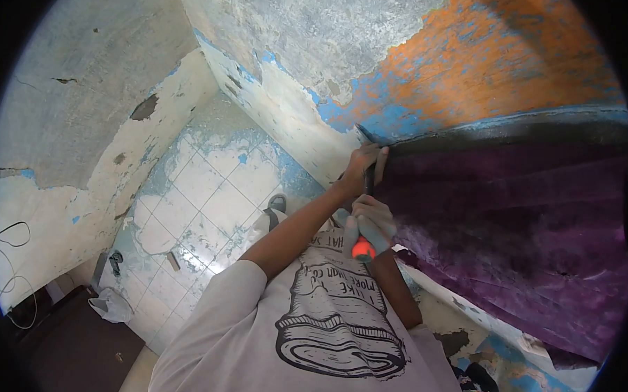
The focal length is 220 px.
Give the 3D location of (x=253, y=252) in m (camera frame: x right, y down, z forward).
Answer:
(-0.109, 0.101, 0.368)

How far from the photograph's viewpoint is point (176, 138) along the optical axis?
125.4 cm

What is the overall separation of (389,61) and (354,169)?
8.80 inches

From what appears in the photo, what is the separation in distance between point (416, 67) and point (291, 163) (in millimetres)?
1268

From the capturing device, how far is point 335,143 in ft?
2.233

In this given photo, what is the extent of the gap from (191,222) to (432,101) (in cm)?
153.7

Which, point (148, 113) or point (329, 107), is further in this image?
point (148, 113)

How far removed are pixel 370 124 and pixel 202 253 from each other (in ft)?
4.682

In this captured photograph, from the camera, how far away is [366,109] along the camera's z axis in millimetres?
403

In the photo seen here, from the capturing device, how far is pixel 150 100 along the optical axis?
749mm

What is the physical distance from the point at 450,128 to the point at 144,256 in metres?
1.884

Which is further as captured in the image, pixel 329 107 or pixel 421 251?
pixel 421 251

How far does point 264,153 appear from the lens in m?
1.422

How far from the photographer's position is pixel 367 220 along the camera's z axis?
0.940 ft

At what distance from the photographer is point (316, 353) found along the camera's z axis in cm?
18.6

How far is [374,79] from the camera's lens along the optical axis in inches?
12.23

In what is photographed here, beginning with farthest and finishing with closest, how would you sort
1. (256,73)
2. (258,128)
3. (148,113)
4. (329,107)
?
1. (258,128)
2. (148,113)
3. (256,73)
4. (329,107)

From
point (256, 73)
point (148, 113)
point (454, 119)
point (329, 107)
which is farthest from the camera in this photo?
point (148, 113)

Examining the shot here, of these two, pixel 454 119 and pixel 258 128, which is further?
pixel 258 128

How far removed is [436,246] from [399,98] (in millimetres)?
490

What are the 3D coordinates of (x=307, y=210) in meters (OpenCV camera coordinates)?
(-0.012, 0.026, 0.396)

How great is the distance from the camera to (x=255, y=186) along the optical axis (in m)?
1.426

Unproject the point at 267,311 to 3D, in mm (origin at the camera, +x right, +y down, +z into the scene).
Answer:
(-63, 155, 254)
